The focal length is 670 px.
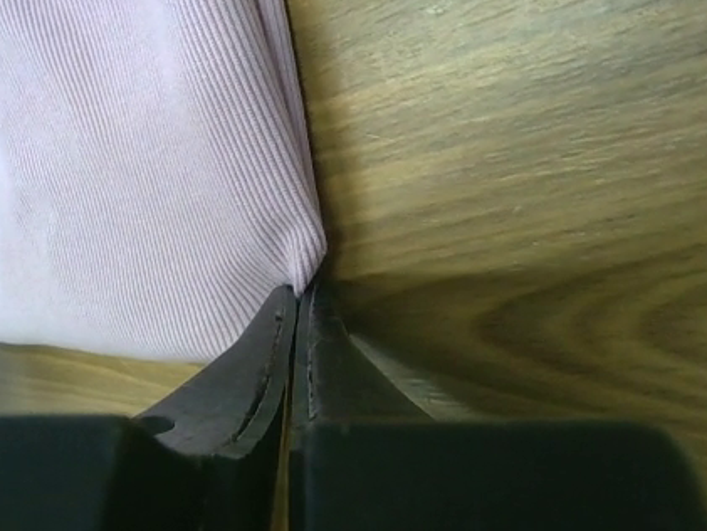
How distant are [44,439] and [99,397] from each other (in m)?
0.215

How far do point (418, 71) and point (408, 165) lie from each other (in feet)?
0.059

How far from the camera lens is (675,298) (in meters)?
0.107

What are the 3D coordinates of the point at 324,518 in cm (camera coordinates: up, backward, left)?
(-1.2, -3.2, 0.1)

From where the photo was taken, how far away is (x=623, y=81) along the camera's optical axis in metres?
0.101

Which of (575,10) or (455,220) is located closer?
(575,10)

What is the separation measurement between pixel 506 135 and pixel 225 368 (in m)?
0.061

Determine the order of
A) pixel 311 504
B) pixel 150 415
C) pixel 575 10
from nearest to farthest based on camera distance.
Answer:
pixel 311 504
pixel 150 415
pixel 575 10

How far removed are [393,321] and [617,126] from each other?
6.1 centimetres

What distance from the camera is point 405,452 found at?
0.110 ft

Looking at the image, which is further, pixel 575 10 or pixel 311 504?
pixel 575 10

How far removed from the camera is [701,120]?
0.316ft

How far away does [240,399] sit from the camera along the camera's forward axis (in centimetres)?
8.5

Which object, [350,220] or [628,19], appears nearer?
[628,19]

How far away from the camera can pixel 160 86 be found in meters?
0.146

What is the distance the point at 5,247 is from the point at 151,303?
0.072 meters

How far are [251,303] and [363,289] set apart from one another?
0.028m

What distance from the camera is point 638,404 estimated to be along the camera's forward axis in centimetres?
11.7

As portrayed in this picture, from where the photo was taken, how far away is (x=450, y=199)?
125 millimetres

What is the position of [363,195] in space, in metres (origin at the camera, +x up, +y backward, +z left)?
(0.014, -0.136, -0.002)

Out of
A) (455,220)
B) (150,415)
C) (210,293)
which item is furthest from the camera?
(210,293)

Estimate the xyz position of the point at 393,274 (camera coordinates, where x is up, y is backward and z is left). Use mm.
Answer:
(-2, -139, -8)

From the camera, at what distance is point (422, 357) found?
0.463 ft
